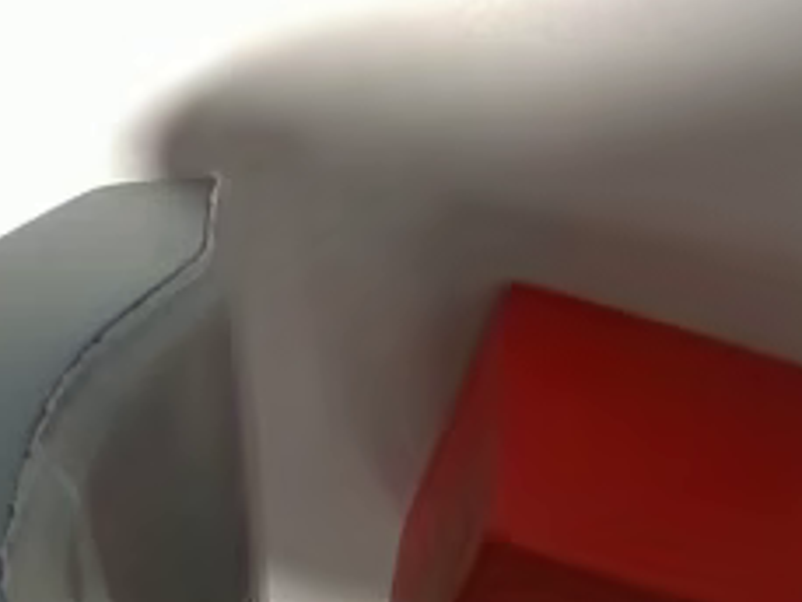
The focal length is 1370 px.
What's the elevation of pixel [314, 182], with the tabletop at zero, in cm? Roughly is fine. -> Its height is 0 cm.
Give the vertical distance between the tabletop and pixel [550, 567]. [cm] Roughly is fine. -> Its height is 4 cm.
